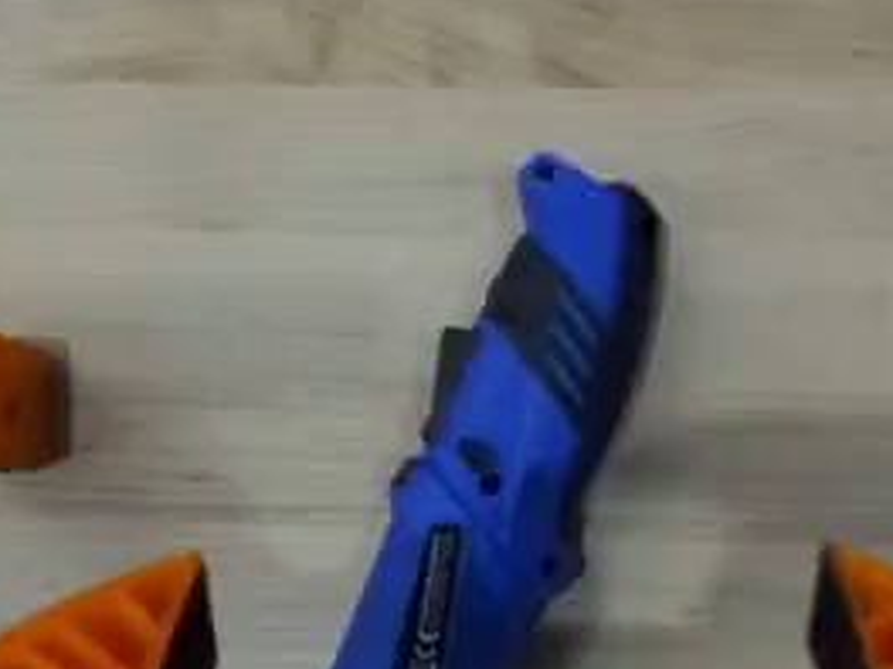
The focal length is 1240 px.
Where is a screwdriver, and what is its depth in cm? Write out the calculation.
Position in the image: (480, 538)
Edge pixels: (389, 520), (576, 583)
Size in the image = √((576 − 389)² + (583 − 520)²) = 197 px
Real size ≈ 5.6 cm
Distance from the camera = focal length × real size / size in the image = 1240 × 5.6 / 197 = 35.2 cm
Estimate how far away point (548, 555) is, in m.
0.343
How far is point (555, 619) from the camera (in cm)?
37.5
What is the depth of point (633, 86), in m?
0.376
